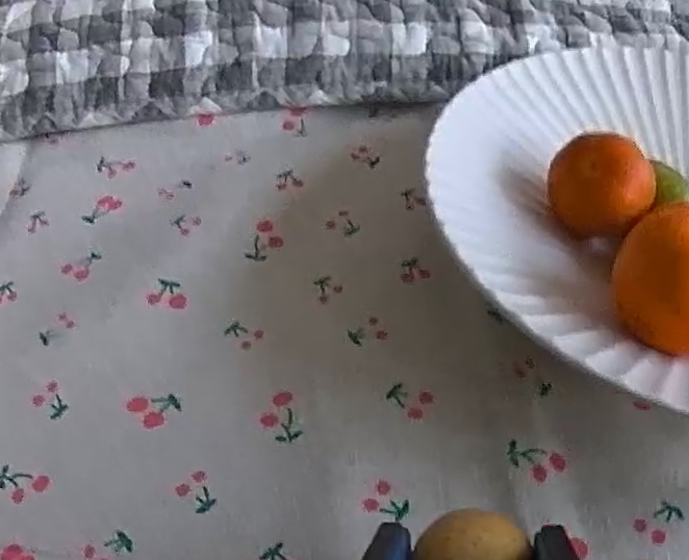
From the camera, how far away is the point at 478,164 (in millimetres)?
266

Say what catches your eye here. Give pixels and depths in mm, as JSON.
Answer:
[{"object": "cherry-print cloth", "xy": [66, 389], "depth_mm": 242}]

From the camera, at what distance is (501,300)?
204mm

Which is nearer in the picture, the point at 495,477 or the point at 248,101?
the point at 495,477

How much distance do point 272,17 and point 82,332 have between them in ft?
0.565

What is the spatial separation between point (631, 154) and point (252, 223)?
0.141 meters

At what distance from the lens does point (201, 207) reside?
0.303 metres

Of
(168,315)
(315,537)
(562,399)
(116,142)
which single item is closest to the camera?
(315,537)

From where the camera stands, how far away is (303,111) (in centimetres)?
34.6

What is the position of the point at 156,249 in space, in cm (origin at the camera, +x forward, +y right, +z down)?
(28.7, -7.1, -1.2)

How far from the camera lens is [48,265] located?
0.946 feet

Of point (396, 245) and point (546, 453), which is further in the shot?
point (396, 245)

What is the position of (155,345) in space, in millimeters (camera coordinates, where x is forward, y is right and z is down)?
(254, -64, 21)

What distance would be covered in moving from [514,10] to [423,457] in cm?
23.2

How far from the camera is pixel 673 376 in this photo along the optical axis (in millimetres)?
196

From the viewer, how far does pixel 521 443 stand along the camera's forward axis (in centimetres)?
21.6

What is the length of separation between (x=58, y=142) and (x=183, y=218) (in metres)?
0.094

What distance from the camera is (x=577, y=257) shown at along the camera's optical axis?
0.253m
